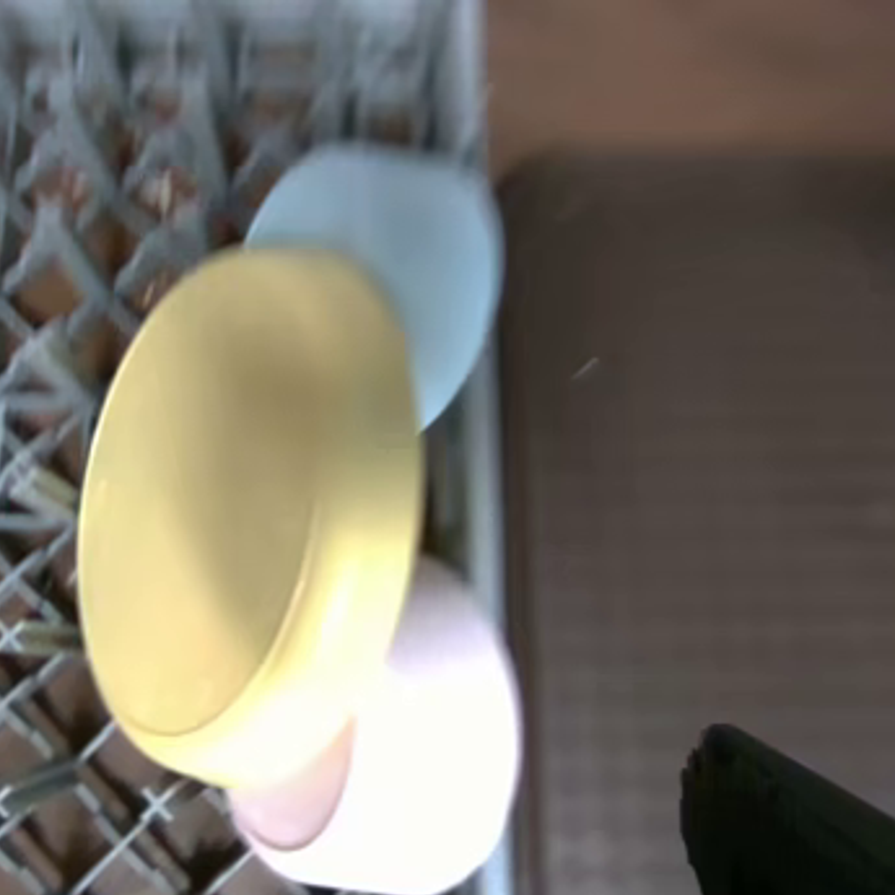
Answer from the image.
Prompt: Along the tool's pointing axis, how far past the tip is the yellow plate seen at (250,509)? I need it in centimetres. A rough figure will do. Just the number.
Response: 14

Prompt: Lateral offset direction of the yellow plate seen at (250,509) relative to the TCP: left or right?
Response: left

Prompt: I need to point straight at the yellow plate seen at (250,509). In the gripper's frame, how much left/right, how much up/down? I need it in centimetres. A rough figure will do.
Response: 2 left; 4 down

